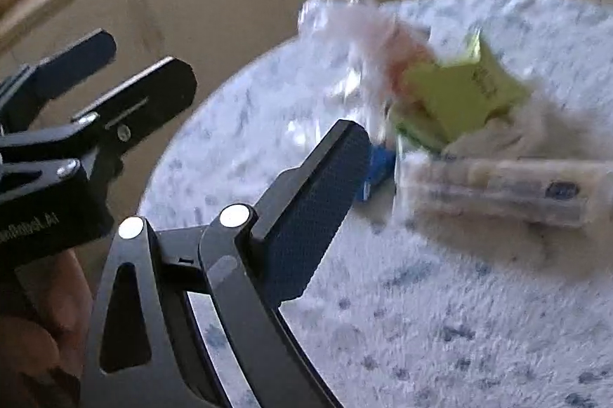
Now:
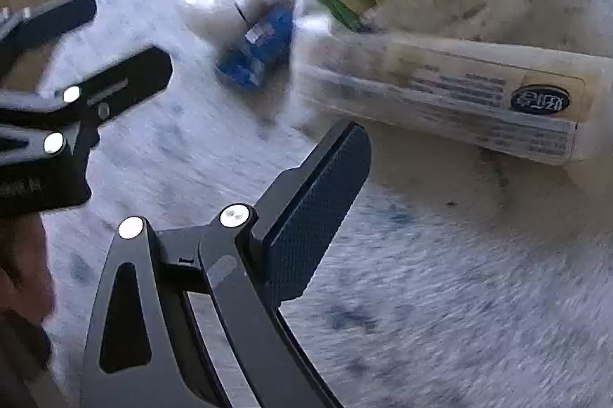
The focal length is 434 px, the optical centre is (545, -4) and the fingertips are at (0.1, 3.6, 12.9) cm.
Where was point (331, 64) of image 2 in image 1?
[432, 181]
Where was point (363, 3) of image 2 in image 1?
[440, 141]
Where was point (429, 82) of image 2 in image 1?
[497, 186]
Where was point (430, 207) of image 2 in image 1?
[502, 261]
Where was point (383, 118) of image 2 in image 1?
[465, 212]
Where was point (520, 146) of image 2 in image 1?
[553, 218]
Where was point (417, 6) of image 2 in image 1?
[478, 140]
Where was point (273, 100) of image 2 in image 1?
[381, 207]
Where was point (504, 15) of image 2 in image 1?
[534, 140]
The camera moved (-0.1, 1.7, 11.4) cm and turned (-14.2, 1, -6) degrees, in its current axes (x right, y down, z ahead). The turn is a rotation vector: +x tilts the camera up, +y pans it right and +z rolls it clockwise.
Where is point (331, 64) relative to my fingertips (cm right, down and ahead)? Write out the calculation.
In image 1: (432, 181)
Lens distortion: large, but it mostly cancels out here
With the camera's turn undone = (432, 181) rotated by (14.2, -1, 6) degrees = (419, 53)
Parallax in x = 419 - 331 = 88 px
Pixels from centre = 419 - 545 = -126 px
Depth = (focal length × move right - pixels from centre × move ahead) / parallax = (434 × (-0.1) - (-126) × 11.4) / 88 = (-43.4 - (-1436.4)) / 88 = 1393 / 88 = 15.8 cm
Right of the camera ≈ -8.6 cm
Down from the camera ≈ 2.7 cm
Offset = (right, down, depth) - fingertips = (-8.6, 2.7, 15.8) - (0.1, 3.6, 12.9) = (-8.7, -0.9, 2.9) cm
Between the fingers? no
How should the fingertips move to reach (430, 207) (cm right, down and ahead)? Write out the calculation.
In image 1: (502, 261)
Lens distortion: too large to triangulate
Estimated depth ≈ 14.9 cm
Right of the camera ≈ -4.4 cm
Down from the camera ≈ 8.1 cm
Offset = (right, down, depth) - fingertips = (-4.4, 8.1, 14.9) - (0.1, 3.6, 12.9) = (-4.5, 4.5, 2.0) cm
Between the fingers? no
